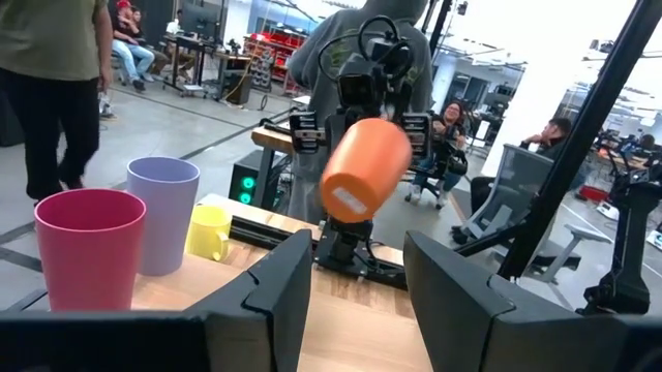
How far ahead along the tool axis is the lavender plastic tumbler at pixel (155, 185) from the TCP? Tell me briefly.
Answer: Something like 238 mm.
how far left-right is the lavender plastic tumbler relative to the hand
Answer in a sentence.
Answer: It comes to 200 mm left.
